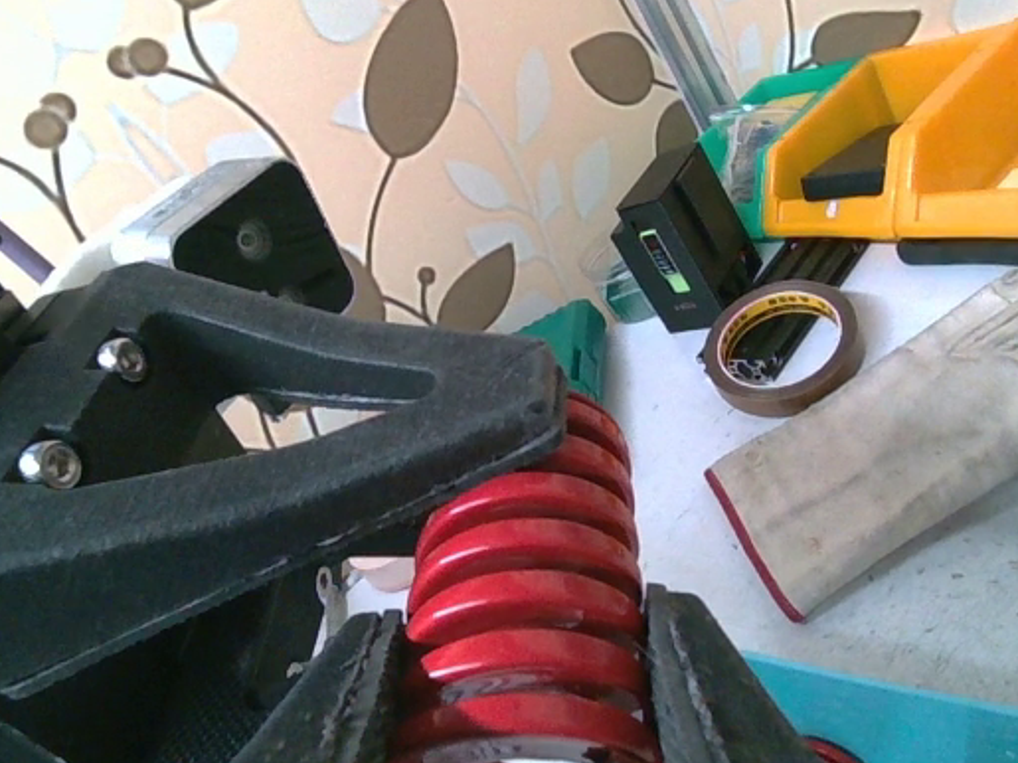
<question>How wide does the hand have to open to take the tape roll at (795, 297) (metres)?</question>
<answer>0.099 m</answer>
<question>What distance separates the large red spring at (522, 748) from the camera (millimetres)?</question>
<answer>77 mm</answer>
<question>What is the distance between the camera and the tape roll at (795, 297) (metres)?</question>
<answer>0.517 m</answer>
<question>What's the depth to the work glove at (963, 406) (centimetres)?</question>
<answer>37.7 cm</answer>
